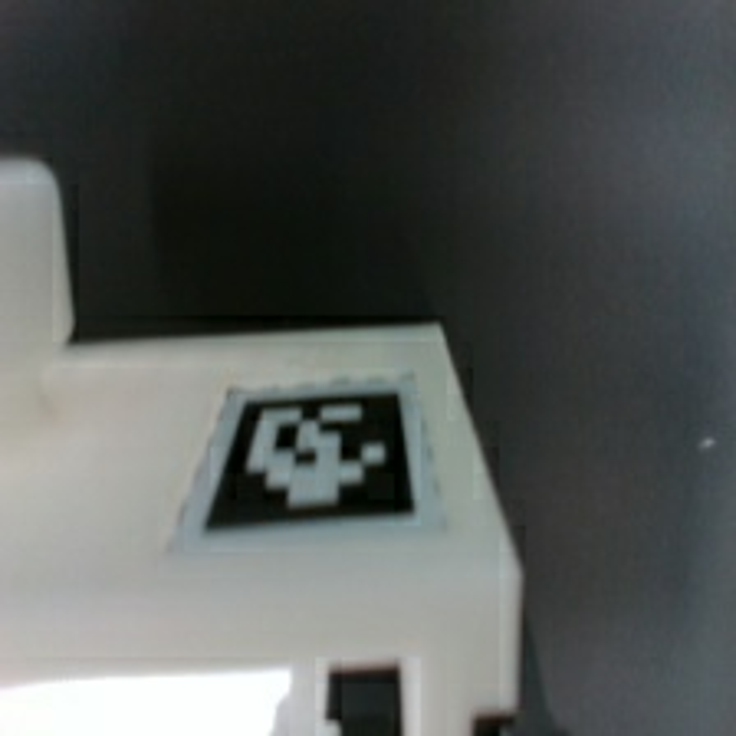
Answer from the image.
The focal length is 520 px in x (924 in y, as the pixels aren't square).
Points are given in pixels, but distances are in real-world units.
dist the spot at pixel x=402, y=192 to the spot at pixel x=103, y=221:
46 mm
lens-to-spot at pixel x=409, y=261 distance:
83 mm
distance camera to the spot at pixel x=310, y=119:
78 mm
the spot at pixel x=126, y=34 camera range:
75 mm
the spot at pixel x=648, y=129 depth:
80 mm
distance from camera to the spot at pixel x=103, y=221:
80 mm
